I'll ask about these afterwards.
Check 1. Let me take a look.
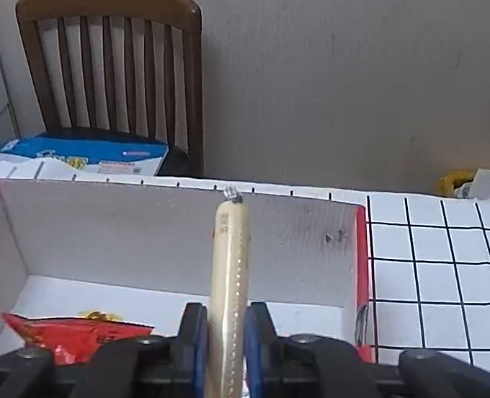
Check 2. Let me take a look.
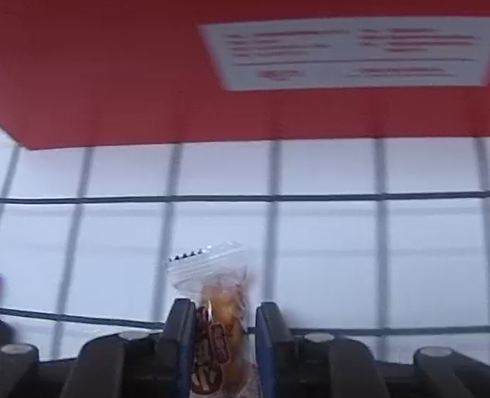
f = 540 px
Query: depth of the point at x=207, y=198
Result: That's 19.3 centimeters.
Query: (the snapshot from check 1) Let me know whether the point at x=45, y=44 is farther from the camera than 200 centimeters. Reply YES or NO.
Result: NO
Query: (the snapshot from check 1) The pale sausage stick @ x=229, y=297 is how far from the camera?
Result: 13.3 centimeters from the camera.
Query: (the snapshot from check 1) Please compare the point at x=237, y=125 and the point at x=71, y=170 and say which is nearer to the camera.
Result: Should be the point at x=71, y=170.
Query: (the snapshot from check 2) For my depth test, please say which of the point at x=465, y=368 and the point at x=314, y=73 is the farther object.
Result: The farther one is the point at x=314, y=73.
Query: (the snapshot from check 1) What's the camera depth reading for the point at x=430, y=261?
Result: About 45.3 centimeters from the camera.
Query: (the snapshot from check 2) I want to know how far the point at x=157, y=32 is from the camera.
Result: Maybe 13.6 centimeters.
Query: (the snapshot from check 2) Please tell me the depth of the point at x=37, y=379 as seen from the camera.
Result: About 8.3 centimeters from the camera.
